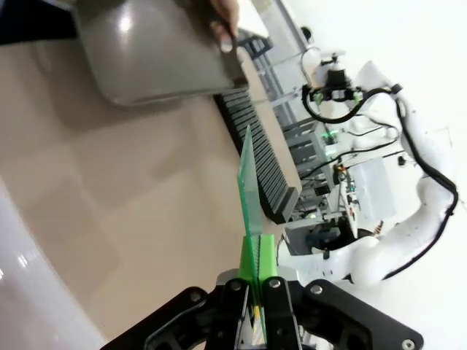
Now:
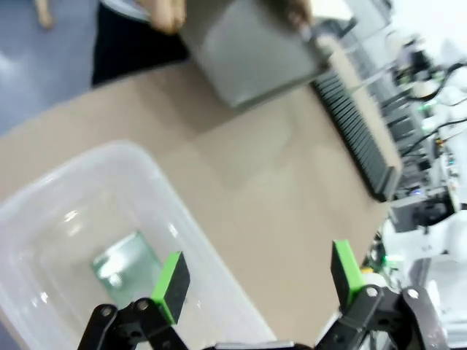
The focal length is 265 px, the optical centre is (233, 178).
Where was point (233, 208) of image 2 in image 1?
[98, 220]
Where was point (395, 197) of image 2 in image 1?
[290, 219]
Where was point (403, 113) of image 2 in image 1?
[306, 138]
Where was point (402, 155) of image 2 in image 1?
[301, 178]
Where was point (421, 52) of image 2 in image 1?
[341, 71]
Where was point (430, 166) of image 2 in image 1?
[329, 191]
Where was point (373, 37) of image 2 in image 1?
[287, 62]
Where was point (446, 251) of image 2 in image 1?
[348, 277]
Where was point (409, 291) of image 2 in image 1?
on the gripper
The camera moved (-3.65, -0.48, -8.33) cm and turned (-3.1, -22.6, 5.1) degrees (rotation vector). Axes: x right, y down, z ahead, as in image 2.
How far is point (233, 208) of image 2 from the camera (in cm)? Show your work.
In image 1: (98, 220)
Lens distortion: too large to triangulate
Depth: about 43.2 cm
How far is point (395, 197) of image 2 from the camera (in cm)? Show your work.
In image 1: (290, 219)
Lens distortion: too large to triangulate
Depth: about 264.2 cm
